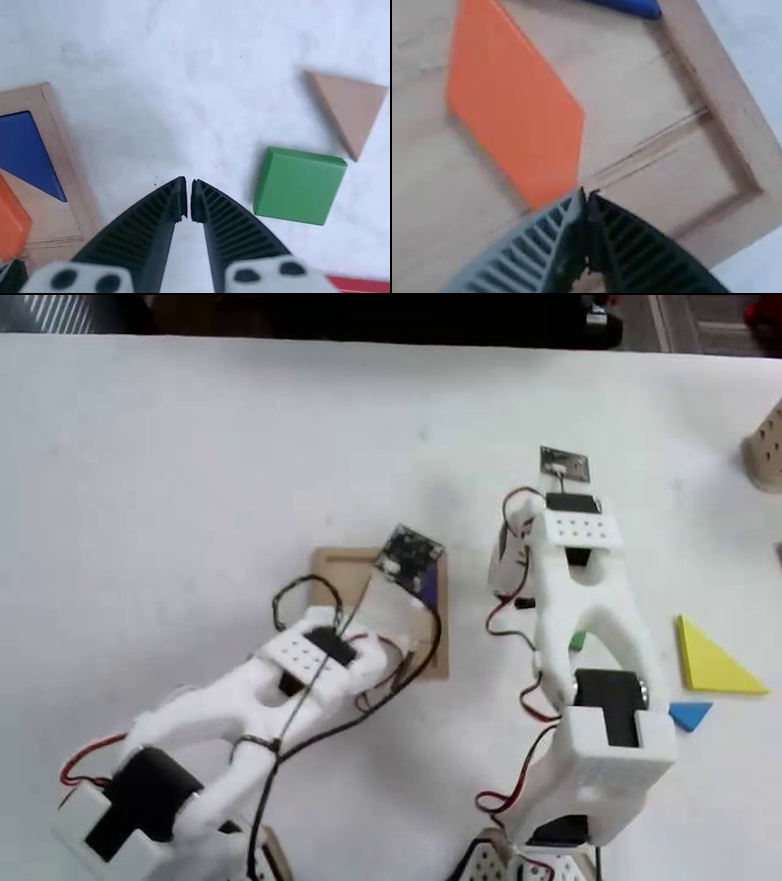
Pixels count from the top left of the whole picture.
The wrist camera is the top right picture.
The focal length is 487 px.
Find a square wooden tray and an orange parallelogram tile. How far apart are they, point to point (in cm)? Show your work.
Square wooden tray: pixel (725, 105), depth: about 13.1 cm
Orange parallelogram tile: pixel (510, 92), depth: about 12.5 cm
Difference in the image plane: about 5.7 cm
Depth difference = 13.1 - 12.5 = 0.6 cm
Total distance = sqrt(difference in the image plane^2 + depth difference^2) = sqrt(5.7^2 + 0.6^2) = 5.7 cm
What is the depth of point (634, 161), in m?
0.131
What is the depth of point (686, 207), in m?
0.131
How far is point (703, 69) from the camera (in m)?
0.131
